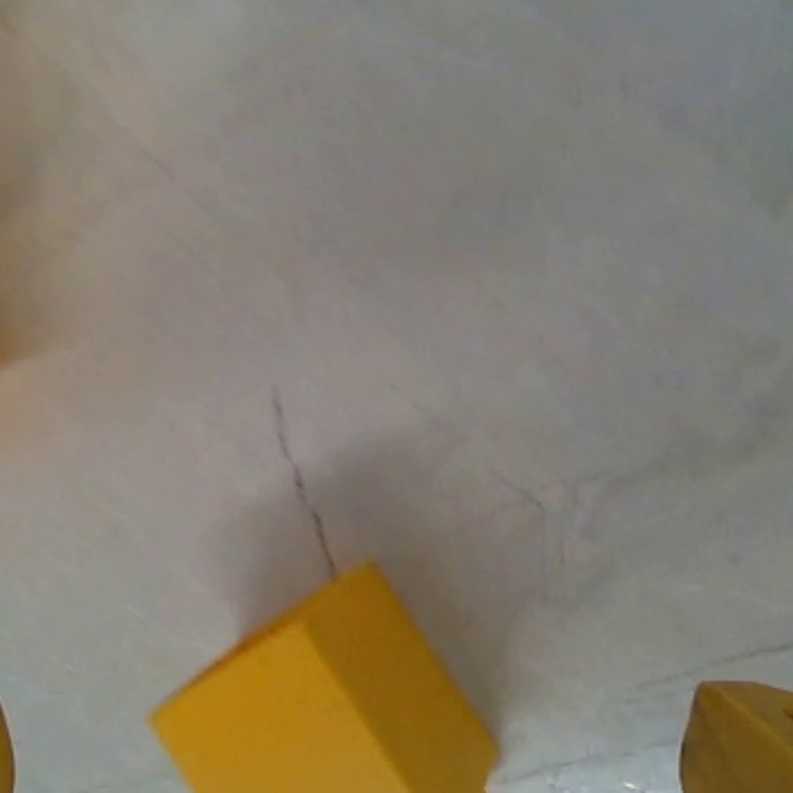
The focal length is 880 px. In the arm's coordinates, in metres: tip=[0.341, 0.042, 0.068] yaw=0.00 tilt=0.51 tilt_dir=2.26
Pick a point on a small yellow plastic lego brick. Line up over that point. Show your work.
Small yellow plastic lego brick: at (325, 771)
Spot straight below the gripper: (455, 594)
Error right in the picture ≈ -0.011 m
Error up in the picture ≈ -0.018 m
Picture right, in the arm's axes = (cos(yaw), sin(yaw)) = (cos(0.00), sin(0.00)) = (1.000, 0.000)
Picture up, in the arm's axes = (-sin(yaw), cos(yaw)) = (0.000, 1.000)
Move = error right · picture right + error up · picture up = -0.011 · (1.000, 0.000) + (-0.018) · (0.000, 1.000) = (-0.011, -0.018) m
Target = tip + move = (0.341, 0.042) + (-0.011, -0.018) = (0.330, 0.024) m
Length of the move = √((-0.011)² + (-0.018)²) = 0.021 m
Lined up already (within 0.02 m)? 0.021 ≥ 0.02, so no
